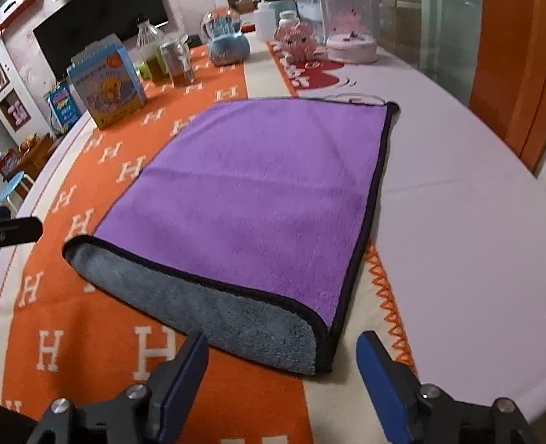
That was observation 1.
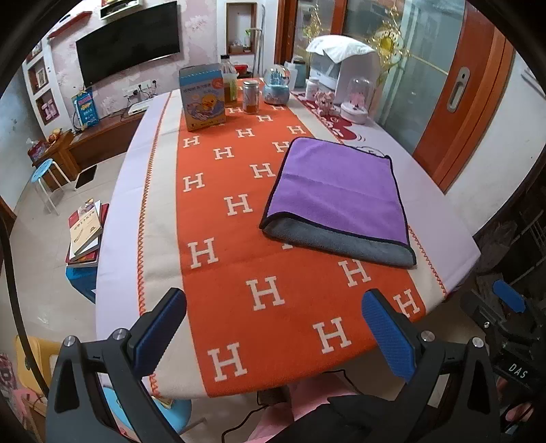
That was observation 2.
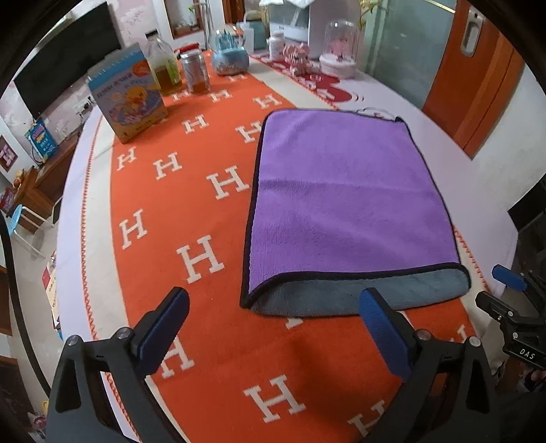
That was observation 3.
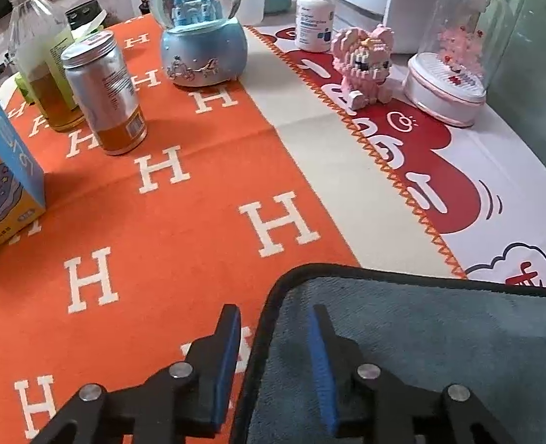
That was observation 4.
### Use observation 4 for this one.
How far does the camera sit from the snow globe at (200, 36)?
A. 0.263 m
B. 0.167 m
A.

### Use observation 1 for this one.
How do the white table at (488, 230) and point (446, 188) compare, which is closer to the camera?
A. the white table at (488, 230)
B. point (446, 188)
A.

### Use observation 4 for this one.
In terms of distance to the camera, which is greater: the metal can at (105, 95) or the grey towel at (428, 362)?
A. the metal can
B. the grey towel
A.

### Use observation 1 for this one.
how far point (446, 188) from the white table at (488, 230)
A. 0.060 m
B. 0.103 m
A.

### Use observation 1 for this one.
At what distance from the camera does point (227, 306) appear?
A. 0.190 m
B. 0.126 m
A.

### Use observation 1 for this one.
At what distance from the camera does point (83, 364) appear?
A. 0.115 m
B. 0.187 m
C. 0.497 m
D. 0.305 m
B.

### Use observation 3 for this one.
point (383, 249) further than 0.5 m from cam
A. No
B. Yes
A.

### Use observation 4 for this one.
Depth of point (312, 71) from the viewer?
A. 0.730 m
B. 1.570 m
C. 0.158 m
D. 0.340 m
D.

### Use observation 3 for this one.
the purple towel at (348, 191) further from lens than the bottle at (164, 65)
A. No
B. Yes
A.

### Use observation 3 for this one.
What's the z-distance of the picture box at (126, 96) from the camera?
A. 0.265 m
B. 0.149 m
A.

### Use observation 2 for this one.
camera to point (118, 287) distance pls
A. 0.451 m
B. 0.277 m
B.

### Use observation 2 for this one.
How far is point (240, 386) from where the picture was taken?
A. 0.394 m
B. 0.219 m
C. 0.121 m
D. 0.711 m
B.

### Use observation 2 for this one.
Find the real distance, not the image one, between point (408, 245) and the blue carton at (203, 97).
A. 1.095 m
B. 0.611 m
B.

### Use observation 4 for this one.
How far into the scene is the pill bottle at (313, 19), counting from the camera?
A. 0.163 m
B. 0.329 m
B.

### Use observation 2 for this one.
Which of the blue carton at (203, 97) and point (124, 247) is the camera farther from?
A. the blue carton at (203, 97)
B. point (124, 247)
A.

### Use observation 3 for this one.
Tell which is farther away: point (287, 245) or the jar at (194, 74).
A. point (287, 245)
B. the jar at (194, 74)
B.

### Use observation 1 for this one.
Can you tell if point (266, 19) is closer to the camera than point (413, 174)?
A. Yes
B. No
B.

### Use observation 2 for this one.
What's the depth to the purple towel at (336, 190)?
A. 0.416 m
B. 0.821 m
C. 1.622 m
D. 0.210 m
A.

